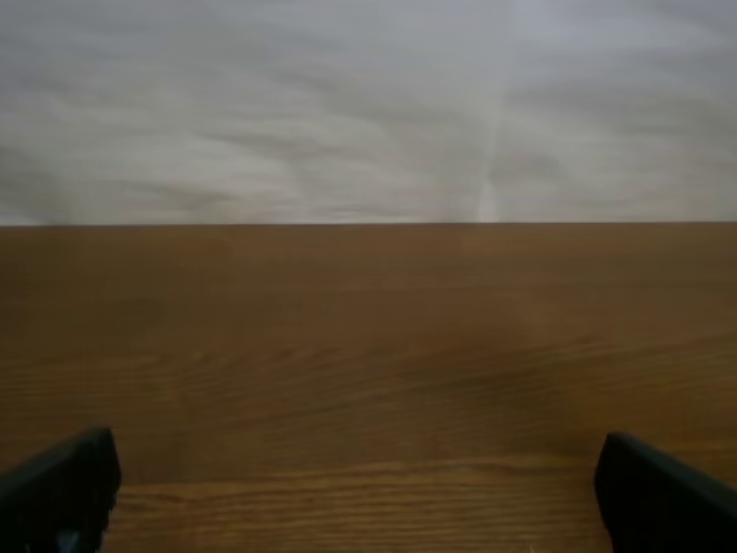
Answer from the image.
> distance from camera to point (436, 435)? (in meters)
0.340 metres.
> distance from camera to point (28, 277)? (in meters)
0.486 metres.
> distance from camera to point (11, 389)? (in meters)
0.349 metres.
